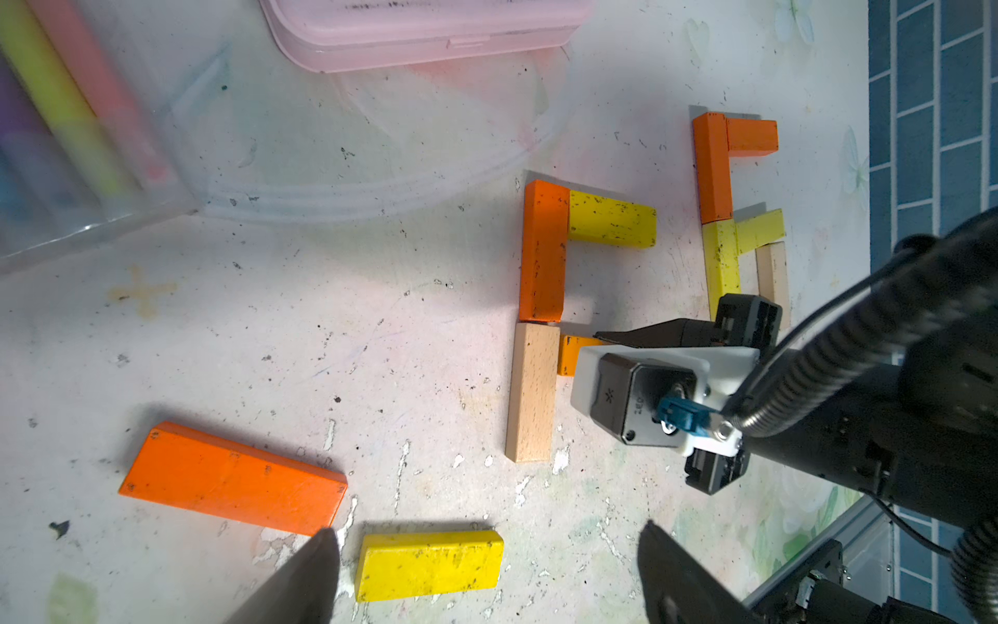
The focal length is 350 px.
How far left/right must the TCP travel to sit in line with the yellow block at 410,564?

About 1.8 in to the left, I think.

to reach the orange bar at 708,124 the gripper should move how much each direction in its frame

7.8 in to the right, 4.0 in up and 11.6 in forward to get there.

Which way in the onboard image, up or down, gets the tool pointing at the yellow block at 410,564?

Down, toward the yellow block at 410,564.

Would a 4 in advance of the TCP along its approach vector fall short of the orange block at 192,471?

No.

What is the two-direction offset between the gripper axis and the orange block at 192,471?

To line the gripper up with the orange block at 192,471 in its own frame, it should move 5.3 in to the left and 1.4 in down.

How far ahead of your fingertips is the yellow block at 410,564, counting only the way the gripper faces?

2.5 in along the approach axis.

